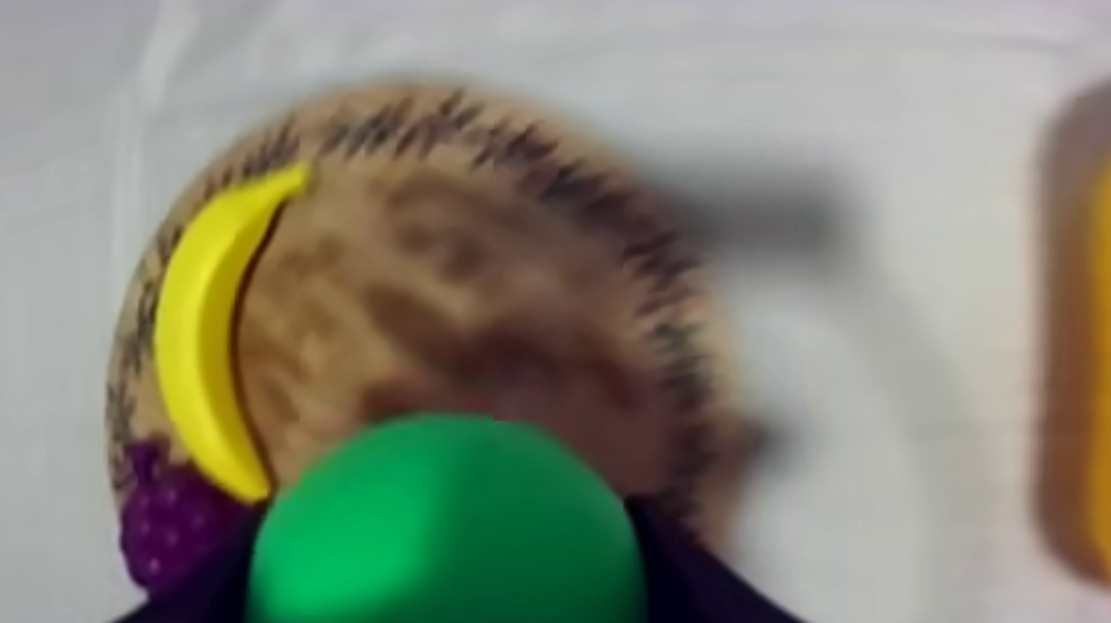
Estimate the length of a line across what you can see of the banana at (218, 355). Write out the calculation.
Actual size ~ 12.7 cm
Opposite edges: (204, 472), (240, 187)
Apparent size = sqrt((240 - 204)**2 + (472 - 187)**2) = 287 px
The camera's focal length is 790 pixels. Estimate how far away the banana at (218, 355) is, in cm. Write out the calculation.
Distance = focal length * actual size / apparent size = 790 * 12.7 / 287 = 35.0 cm
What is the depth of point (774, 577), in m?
0.29
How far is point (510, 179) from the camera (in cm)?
31.3
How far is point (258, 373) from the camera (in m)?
0.36
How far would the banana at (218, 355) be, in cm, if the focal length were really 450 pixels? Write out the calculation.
Distance = focal length * actual size / apparent size = 450 * 12.7 / 287 = 19.9 cm
